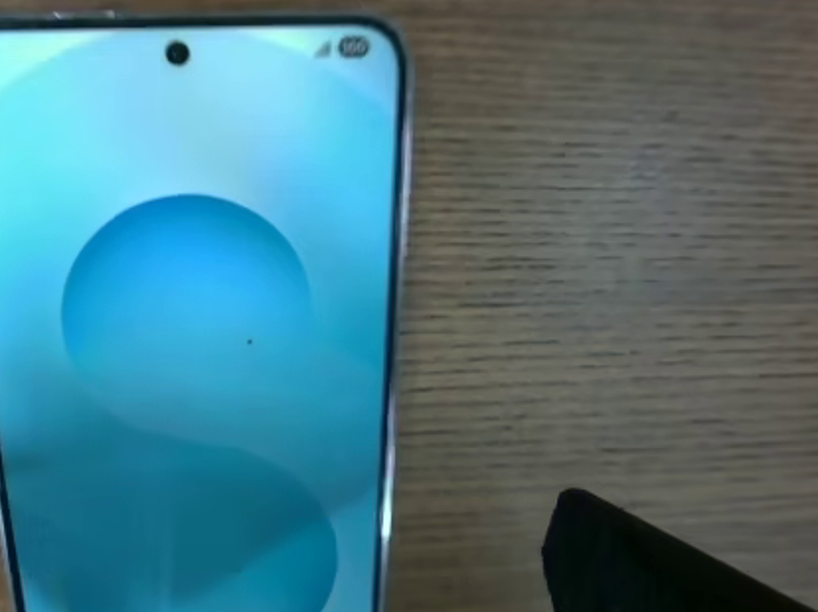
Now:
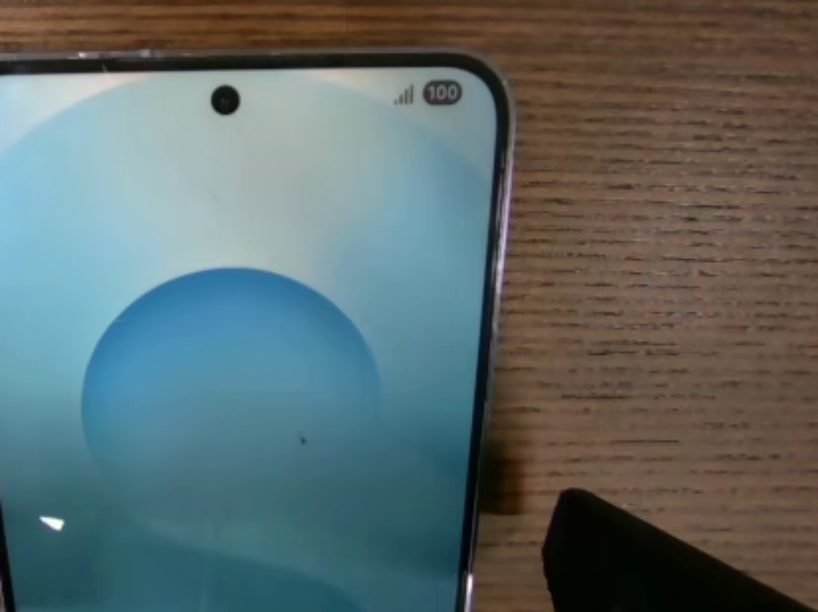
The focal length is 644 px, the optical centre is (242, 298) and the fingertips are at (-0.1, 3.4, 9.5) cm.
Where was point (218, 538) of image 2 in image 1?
[179, 427]
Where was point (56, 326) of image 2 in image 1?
[37, 248]
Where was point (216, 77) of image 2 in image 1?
[168, 34]
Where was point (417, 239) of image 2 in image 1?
[337, 171]
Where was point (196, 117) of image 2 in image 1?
[153, 67]
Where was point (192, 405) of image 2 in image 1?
[155, 313]
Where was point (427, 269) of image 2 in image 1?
[346, 196]
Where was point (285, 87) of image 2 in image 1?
[226, 43]
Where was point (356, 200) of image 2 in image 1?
[286, 137]
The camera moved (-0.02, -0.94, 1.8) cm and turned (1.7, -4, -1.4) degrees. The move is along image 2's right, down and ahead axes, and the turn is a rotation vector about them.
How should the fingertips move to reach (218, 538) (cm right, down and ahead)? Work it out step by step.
In image 1: (179, 427)
Lens distortion: small
With the camera's turn undone = (179, 427) rotated by (-1.7, 4, 1.4) degrees = (221, 445)
Shift in y = 445 - 538 = -93 px
Pixels from centre = 445 - 298 = 147 px
Depth = (focal length · move down - pixels from centre · move ahead) / shift = (644 · (-0.94) - 147 · 1.8) / (-93) = (-605.36 - 264.6) / (-93) = -869.96 / (-93) = 9.4 cm
Right of the camera = (x - centre x) · depth / focal length = (218 - 242) · 9.4 / 644 = -0.4 cm
Down from the camera = (y - centre y) · depth / focal length = (538 - 298) · 9.4 / 644 = 3.5 cm
Offset = (right, down, depth) - fingertips = (-0.4, 3.5, 9.4) - (-0.1, 3.4, 9.5) = (-0.3, 0.1, -0.1) cm
Would closing now pinch that exact spot? yes
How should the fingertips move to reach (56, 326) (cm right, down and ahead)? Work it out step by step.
In image 1: (37, 248)
Lens distortion: small
With the camera's turn undone = (37, 248) rotated by (-1.7, 4, 1.4) degrees = (87, 264)
Shift in y = 264 - 326 = -62 px
Pixels from centre = 264 - 298 = -34 px
Depth = (focal length · move down - pixels from centre · move ahead) / shift = (644 · (-0.94) - (-34) · 1.8) / (-62) = (-605.36 - (-61.2)) / (-62) = -544.16 / (-62) = 8.8 cm
Right of the camera = (x - centre x) · depth / focal length = (56 - 242) · 8.8 / 644 = -2.5 cm
Down from the camera = (y - centre y) · depth / focal length = (326 - 298) · 8.8 / 644 = 0.4 cm
Offset = (right, down, depth) - fingertips = (-2.5, 0.4, 8.8) - (-0.1, 3.4, 9.5) = (-2.4, -3.0, -0.7) cm
Would closing now pinch that exact spot? no
